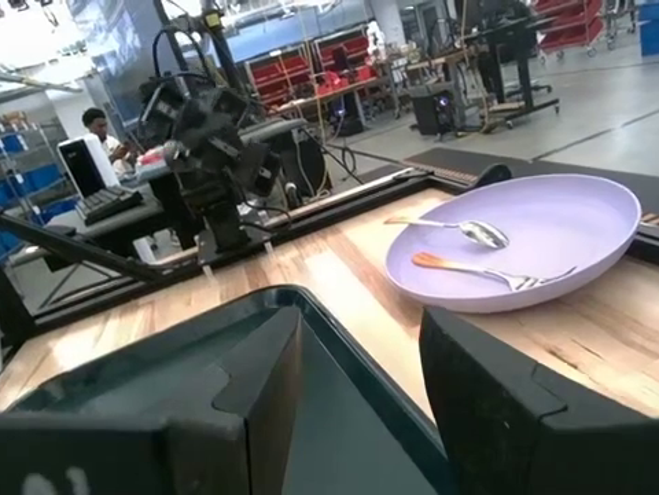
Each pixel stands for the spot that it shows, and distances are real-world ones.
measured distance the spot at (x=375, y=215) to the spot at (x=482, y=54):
494 cm
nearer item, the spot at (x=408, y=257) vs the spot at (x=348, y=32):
the spot at (x=408, y=257)
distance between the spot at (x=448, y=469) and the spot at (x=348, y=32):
525 cm
